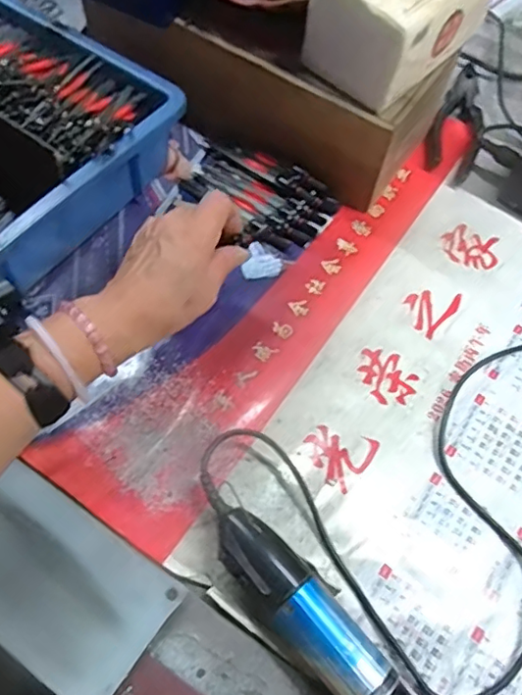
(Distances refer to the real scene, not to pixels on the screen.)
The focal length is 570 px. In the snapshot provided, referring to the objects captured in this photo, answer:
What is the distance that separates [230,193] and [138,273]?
190 millimetres

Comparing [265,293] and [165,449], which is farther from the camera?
[265,293]

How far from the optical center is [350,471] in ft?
1.401

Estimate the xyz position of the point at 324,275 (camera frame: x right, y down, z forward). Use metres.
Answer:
(0.056, -0.063, 0.512)

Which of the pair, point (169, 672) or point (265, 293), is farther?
point (265, 293)

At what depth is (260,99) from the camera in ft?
1.725

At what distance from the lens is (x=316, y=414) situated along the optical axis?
44.5 centimetres

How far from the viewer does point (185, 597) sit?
368 mm

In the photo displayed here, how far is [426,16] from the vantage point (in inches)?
16.50

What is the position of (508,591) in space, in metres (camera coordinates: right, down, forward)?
(0.173, 0.172, 0.393)

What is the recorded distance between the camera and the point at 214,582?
374 mm

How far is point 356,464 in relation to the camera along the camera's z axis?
0.431m

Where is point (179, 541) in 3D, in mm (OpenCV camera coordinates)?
(-58, 137, 389)

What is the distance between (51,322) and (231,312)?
0.170 metres

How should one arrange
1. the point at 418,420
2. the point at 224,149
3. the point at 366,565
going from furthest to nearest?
the point at 224,149 → the point at 418,420 → the point at 366,565

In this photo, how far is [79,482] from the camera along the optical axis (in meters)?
0.402

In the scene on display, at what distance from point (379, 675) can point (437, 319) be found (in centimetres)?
28.9

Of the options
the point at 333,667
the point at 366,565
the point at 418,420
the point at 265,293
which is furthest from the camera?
the point at 265,293

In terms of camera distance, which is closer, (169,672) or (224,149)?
(169,672)

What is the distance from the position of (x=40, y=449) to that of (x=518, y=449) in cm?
36.6

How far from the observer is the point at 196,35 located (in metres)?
0.513

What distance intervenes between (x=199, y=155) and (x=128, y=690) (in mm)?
467

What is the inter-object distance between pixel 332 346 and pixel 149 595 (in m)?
0.240
